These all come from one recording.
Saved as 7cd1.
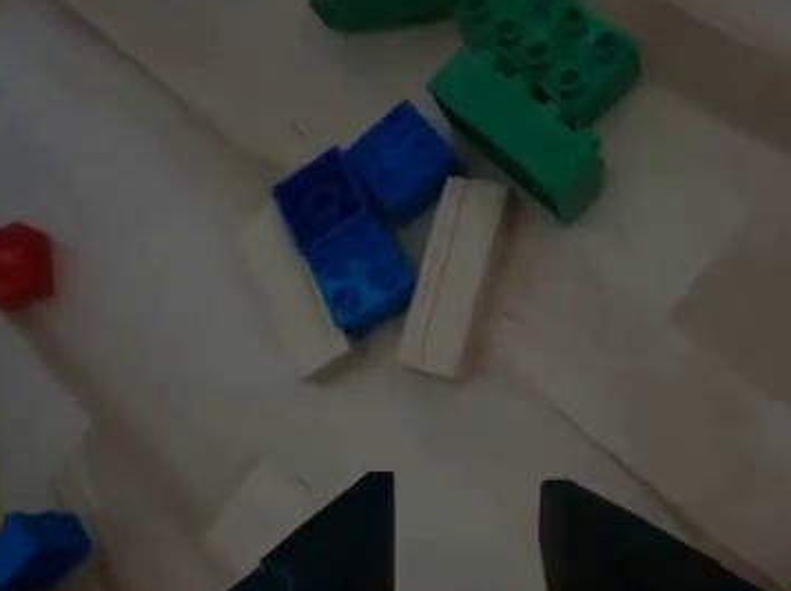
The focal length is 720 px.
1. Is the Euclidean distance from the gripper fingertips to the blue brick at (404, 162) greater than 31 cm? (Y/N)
N.
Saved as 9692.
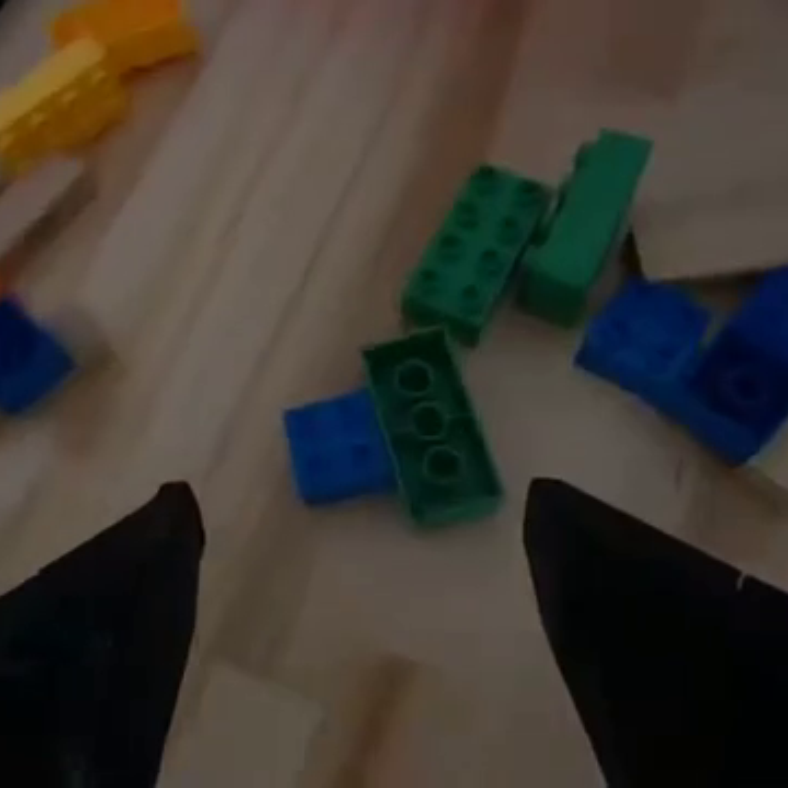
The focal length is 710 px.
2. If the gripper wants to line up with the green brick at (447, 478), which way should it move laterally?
right
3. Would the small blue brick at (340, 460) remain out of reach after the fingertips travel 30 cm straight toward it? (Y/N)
N.
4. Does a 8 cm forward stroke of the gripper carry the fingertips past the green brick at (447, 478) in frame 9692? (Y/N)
N.
